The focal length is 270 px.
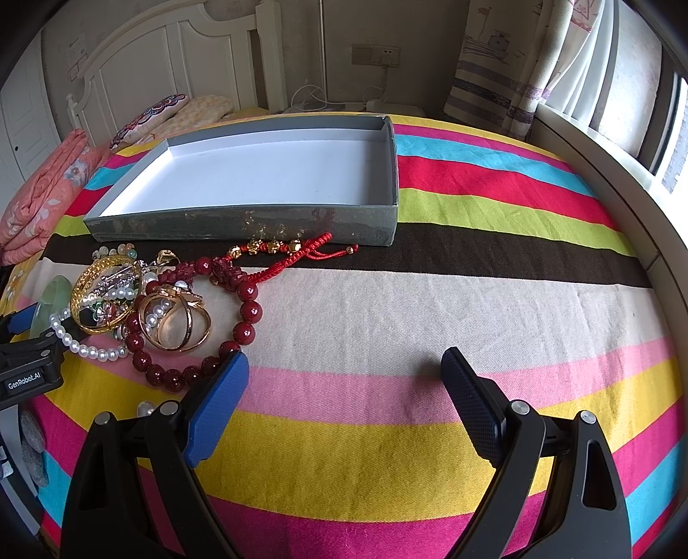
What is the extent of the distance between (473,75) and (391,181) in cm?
65.5

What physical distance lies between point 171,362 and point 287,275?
0.085m

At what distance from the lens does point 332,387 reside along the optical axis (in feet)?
0.370

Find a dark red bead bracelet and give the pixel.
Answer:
(241, 327)

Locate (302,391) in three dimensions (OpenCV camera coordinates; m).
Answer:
(-0.019, 0.048, 0.112)

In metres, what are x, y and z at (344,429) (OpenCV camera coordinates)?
(-0.001, 0.062, 0.101)

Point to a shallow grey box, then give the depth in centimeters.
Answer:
(241,224), 15.5 centimeters

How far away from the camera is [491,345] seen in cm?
12.2

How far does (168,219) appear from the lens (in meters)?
0.152

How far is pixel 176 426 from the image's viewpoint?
2.37 inches

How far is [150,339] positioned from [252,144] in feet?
0.807

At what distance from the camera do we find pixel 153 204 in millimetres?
205

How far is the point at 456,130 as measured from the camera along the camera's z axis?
30.8 cm

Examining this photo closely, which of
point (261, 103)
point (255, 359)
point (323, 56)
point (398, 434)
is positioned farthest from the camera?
point (261, 103)

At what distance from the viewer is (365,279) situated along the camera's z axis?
14.9cm

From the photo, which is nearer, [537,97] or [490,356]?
[490,356]

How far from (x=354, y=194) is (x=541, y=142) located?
1.581ft

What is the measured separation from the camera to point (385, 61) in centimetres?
70.9

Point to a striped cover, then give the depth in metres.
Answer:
(430, 310), 0.136 metres

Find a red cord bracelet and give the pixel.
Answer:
(293, 254)

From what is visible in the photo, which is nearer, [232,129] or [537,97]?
[232,129]
